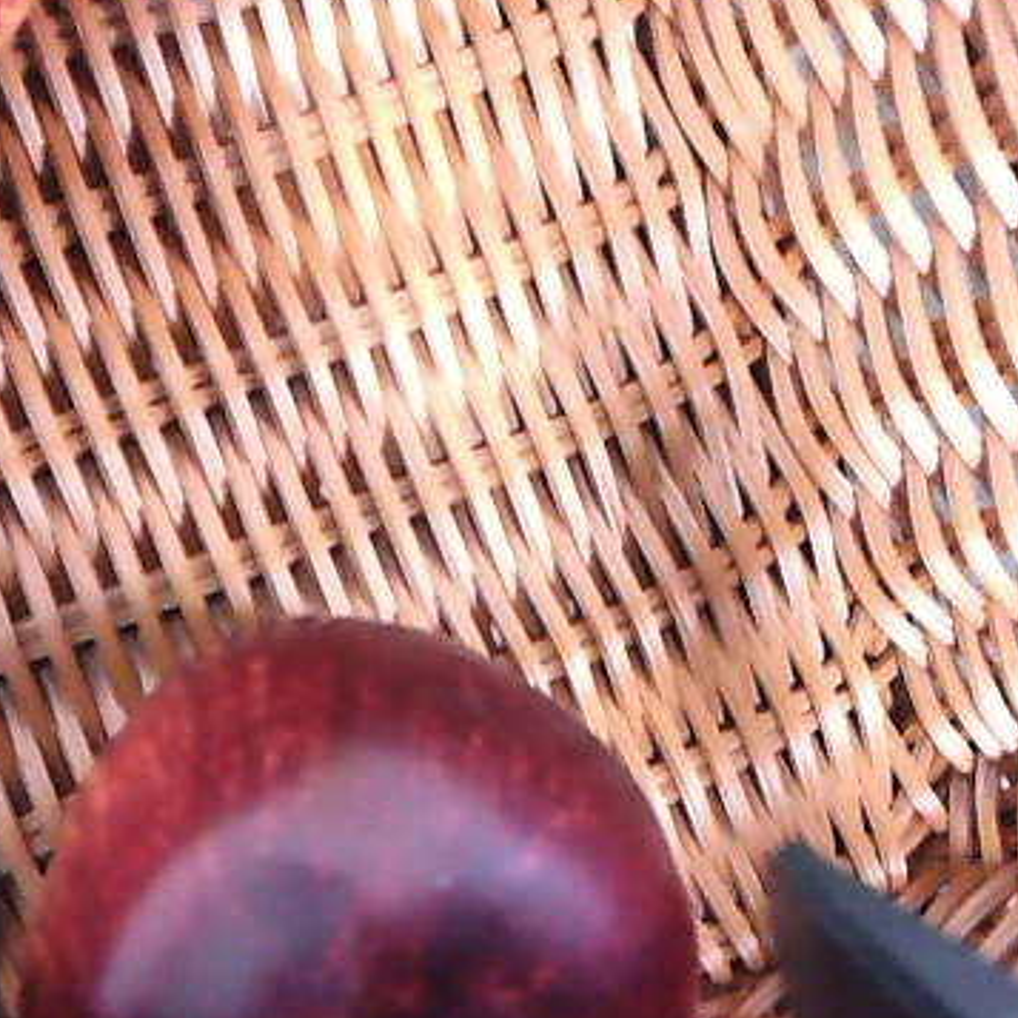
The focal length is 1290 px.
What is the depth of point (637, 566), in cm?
16.6
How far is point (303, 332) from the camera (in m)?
0.159
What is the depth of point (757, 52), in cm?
15.0
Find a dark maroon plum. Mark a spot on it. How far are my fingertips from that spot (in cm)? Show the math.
Where the fingertips would meet: pixel (399, 885), depth ≈ 12.3 cm
Dark maroon plum: pixel (363, 965), depth ≈ 9.6 cm
Forward = object depth - fingertip depth = 9.6 - 12.3 = -2.7 cm
Right of the fingertips ≈ -0.3 cm
Down from the fingertips ≈ -0.1 cm
Straight-line distance = √(forward² + right² + down²) = √((-2.7)² + (-0.3)² + (-0.1)²) = 2.7 cm
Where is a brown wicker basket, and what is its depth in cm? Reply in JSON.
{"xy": [725, 303], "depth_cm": 16.4}
